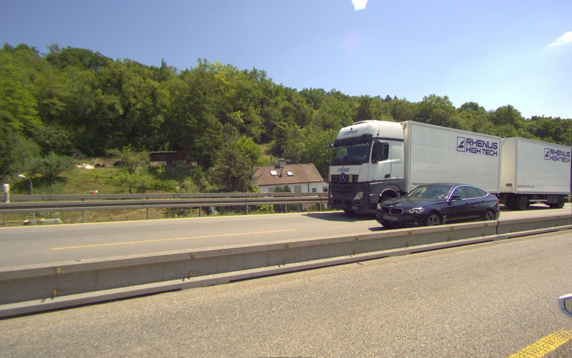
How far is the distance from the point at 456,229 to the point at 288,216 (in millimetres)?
5757

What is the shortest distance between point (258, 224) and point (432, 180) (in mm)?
8590

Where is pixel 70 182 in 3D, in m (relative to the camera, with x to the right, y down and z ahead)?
(-33.97, 0.21, 45.76)

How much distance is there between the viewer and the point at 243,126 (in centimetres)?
7513

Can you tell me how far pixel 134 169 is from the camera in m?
53.5

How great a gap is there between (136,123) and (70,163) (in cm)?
1767

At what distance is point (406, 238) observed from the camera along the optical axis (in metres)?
6.30

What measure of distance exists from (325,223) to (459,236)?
3.96m

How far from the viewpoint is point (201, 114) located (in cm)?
5488

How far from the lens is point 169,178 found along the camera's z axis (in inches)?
2069

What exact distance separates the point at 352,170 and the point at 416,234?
6.56 m

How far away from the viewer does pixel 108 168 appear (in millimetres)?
52082

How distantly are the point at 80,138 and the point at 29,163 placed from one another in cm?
1532

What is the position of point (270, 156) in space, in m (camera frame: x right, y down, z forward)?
(-3.75, -5.03, 61.40)

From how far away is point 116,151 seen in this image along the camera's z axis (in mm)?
49377

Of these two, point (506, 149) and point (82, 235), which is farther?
point (506, 149)

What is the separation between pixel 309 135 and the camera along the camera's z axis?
241 feet

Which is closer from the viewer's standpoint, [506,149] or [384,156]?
[384,156]

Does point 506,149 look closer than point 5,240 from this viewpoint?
No

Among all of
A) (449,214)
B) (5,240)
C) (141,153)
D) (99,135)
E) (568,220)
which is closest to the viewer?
(5,240)

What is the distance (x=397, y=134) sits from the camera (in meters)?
12.2

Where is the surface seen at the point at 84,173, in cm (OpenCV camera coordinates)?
(-3440, -118, 4955)

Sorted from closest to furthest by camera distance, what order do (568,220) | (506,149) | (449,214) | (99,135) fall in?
(449,214) < (568,220) < (506,149) < (99,135)
